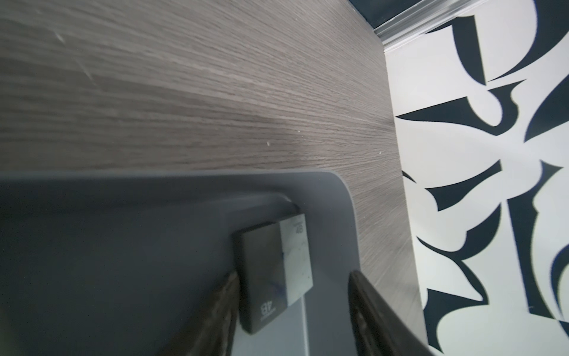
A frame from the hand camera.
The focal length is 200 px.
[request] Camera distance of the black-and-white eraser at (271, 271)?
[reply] About 10.1 centimetres
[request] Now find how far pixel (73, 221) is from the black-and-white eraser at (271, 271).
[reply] About 7.8 centimetres
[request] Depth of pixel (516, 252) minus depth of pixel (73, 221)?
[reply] About 26.2 centimetres
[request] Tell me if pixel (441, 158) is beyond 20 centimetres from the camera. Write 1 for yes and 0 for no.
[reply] 1
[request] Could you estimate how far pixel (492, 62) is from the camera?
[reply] About 32.9 centimetres
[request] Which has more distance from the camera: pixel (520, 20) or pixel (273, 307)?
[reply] Pixel (520, 20)
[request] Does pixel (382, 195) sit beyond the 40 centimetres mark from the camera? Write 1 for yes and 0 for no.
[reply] 0
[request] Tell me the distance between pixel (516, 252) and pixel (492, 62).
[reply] About 29.5 centimetres
